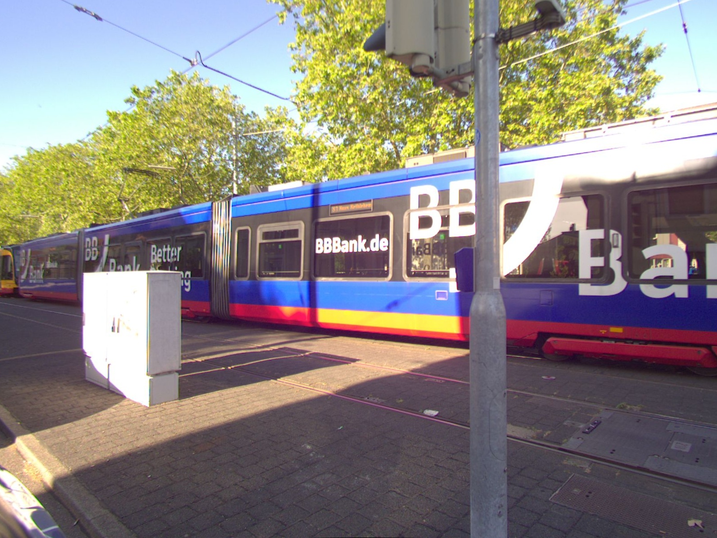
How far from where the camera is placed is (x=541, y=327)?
6.63 m

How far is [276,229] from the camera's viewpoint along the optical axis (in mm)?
10125

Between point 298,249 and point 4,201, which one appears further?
point 4,201

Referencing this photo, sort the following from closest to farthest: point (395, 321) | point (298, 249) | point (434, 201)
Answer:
1. point (434, 201)
2. point (395, 321)
3. point (298, 249)

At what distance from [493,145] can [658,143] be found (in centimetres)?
517

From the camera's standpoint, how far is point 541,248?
6611 millimetres

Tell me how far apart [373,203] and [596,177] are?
3.89m

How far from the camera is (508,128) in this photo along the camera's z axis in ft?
6.17

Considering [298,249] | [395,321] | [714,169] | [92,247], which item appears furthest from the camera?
[92,247]

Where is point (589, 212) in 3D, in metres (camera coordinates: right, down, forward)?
(3.30, -0.78, 6.29)

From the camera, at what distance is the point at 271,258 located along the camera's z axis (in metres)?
10.2

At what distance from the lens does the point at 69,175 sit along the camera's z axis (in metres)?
39.7

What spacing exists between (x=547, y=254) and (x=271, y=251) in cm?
600

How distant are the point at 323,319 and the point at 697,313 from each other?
20.5ft

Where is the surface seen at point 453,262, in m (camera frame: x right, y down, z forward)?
(0.40, -0.03, 1.89)

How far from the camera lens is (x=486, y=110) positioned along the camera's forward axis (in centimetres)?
192

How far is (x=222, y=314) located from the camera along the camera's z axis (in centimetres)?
1159

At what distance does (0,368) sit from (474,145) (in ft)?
26.7

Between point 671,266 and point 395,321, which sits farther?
point 395,321

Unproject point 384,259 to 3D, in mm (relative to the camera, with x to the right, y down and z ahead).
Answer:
(644, -234, 11110)

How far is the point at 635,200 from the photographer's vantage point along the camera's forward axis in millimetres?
7762

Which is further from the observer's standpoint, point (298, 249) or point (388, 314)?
point (298, 249)

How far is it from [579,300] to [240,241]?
7698mm
